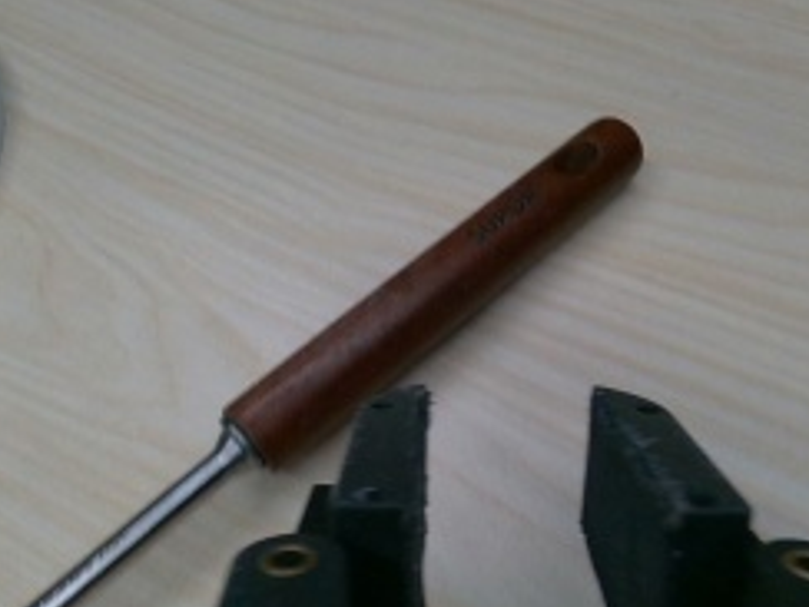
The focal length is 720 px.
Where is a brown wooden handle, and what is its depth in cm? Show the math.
Position in the image: (356, 356)
Edge pixels: (417, 261), (462, 318)
Apparent size = √((462 - 417)² + (318 - 261)²) = 73 px
Real size ≈ 1.7 cm
Distance = focal length · real size / apparent size = 720 · 1.7 / 73 = 16.8 cm
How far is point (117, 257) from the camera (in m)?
0.195
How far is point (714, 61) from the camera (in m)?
0.218
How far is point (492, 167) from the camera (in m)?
0.202
